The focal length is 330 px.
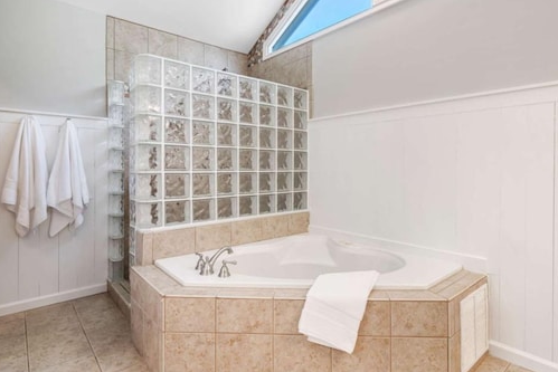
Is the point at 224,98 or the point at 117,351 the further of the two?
the point at 224,98

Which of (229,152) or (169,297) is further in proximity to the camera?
(229,152)

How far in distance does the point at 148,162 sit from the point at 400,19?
6.76 feet

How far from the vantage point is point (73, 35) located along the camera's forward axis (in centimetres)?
276

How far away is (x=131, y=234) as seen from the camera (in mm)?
2445

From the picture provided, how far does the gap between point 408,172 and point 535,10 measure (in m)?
1.18

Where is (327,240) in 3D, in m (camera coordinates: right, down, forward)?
(0.41, 0.45, 2.74)

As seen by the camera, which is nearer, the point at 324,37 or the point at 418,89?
the point at 418,89

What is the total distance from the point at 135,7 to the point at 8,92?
118cm

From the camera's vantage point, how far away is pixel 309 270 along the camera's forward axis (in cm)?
266

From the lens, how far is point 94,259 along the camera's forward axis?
3010 millimetres

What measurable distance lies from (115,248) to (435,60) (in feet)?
9.81

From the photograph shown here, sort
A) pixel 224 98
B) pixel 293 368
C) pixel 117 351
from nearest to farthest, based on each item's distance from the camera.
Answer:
pixel 293 368, pixel 117 351, pixel 224 98

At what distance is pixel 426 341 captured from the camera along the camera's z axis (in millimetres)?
1564

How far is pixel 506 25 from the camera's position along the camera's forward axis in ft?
5.64

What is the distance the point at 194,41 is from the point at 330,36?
1442 millimetres

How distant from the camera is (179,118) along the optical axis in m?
2.36

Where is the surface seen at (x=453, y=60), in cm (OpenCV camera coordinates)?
(114, -82, 197)

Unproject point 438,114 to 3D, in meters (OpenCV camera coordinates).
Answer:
(1.08, -0.48, 2.07)

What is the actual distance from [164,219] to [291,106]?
1.45 m

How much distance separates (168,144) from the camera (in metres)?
2.33

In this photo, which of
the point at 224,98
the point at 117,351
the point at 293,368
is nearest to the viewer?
the point at 293,368

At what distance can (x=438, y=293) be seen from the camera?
1.63 meters
